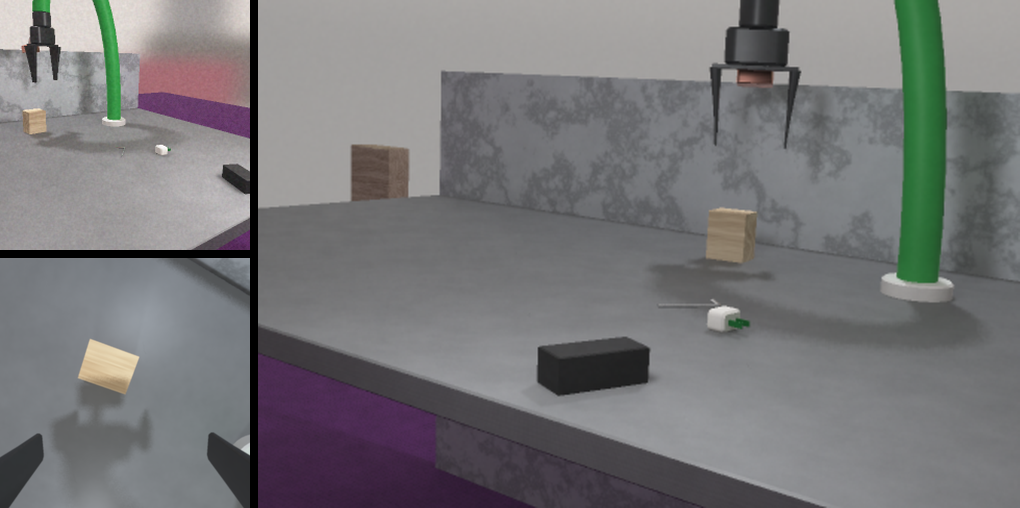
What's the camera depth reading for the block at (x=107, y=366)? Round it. 18 centimetres.
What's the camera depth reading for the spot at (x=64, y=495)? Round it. 30 centimetres.
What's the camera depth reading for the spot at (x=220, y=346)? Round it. 25 centimetres.
